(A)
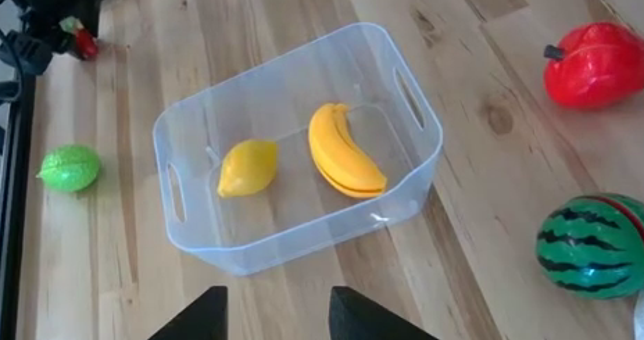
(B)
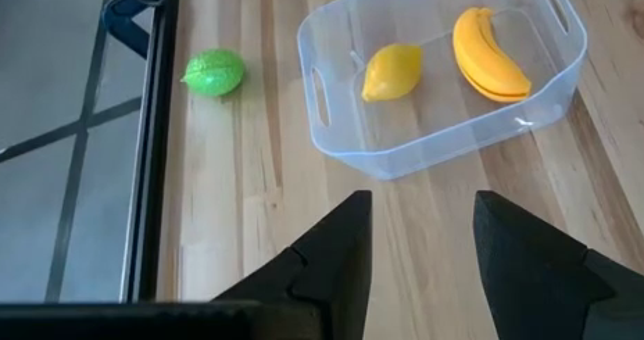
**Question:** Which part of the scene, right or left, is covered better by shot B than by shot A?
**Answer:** left

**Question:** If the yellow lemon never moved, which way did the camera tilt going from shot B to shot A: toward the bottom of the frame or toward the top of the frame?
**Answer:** toward the top of the frame

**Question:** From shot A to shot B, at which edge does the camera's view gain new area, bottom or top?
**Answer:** bottom

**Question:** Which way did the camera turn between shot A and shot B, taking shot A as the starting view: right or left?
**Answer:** left

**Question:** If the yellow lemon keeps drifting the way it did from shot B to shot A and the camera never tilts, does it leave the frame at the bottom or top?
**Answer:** bottom

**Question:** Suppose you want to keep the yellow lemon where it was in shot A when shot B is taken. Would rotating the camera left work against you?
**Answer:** yes

